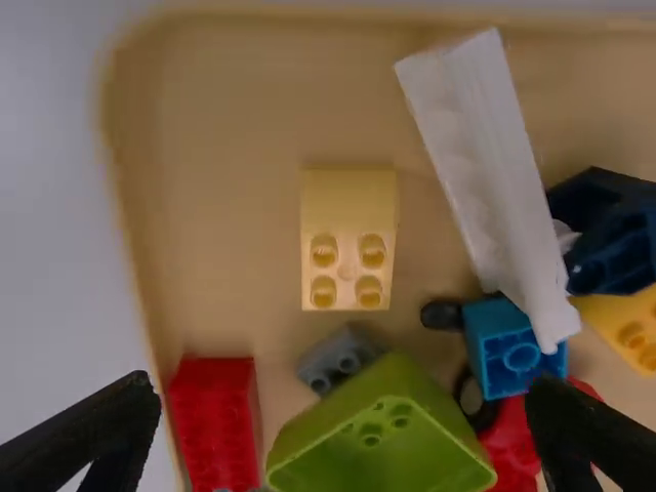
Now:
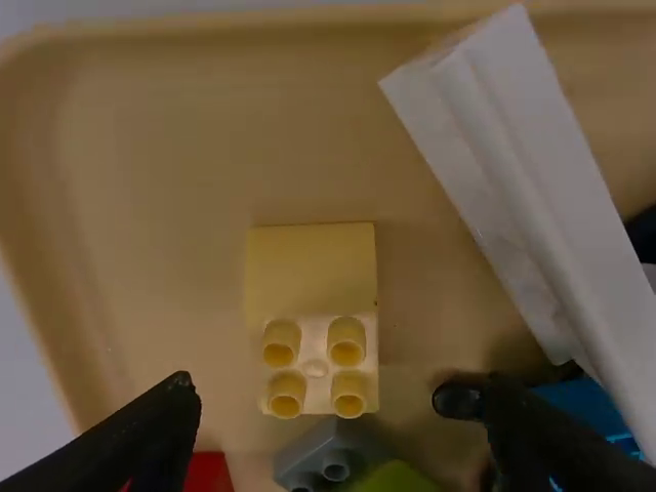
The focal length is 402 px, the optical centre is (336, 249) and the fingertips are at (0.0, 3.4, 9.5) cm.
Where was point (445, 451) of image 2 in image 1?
[425, 359]
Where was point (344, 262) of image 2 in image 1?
[374, 196]
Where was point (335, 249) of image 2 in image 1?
[368, 186]
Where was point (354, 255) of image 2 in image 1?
[381, 191]
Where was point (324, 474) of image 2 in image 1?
[338, 366]
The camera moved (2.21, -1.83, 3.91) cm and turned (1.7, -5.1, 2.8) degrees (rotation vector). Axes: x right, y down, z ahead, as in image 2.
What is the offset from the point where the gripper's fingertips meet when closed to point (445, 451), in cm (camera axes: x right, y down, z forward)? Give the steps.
In image 1: (425, 359)
Lens distortion: small
Corrected for the turn = (425, 359) rotated by (-1.7, 5.1, -2.8) degrees = (470, 369)
Parallax in y = 369 - 451 = -82 px
Pixels from centre = 369 - 249 = 120 px
Depth = (focal length * move down - pixels from centre * move ahead) / parallax = (402 * (-1.83) - 120 * 3.91) / (-82) = (-735.66 - 469.2) / (-82) = -1204.86 / (-82) = 14.7 cm
Right of the camera = (x - centre x) * depth / focal length = (445 - 336) * 14.7 / 402 = 4.0 cm
Down from the camera = (y - centre y) * depth / focal length = (451 - 249) * 14.7 / 402 = 7.4 cm
Offset = (right, down, depth) - fingertips = (4.0, 7.4, 14.7) - (0.0, 3.4, 9.5) = (4.0, 4.0, 5.2) cm
Between the fingers? no
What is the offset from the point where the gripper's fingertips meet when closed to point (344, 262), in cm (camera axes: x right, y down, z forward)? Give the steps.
In image 1: (374, 196)
Lens distortion: small
Corrected for the turn = (374, 196) rotated by (-1.7, 5.1, -2.8) degrees = (408, 205)
Parallax in x = 408 - 344 = 64 px
Pixels from centre = 408 - 336 = 72 px
Depth = (focal length * move right - pixels from centre * move ahead) / parallax = (402 * 2.21 - 72 * 3.91) / 64 = (888.42 - 281.52) / 64 = 606.9 / 64 = 9.5 cm
Right of the camera = (x - centre x) * depth / focal length = (344 - 336) * 9.5 / 402 = 0.2 cm
Down from the camera = (y - centre y) * depth / focal length = (262 - 249) * 9.5 / 402 = 0.3 cm
Offset = (right, down, depth) - fingertips = (0.2, 0.3, 9.5) - (0.0, 3.4, 9.5) = (0.2, -3.1, 0.0) cm
Between the fingers? no
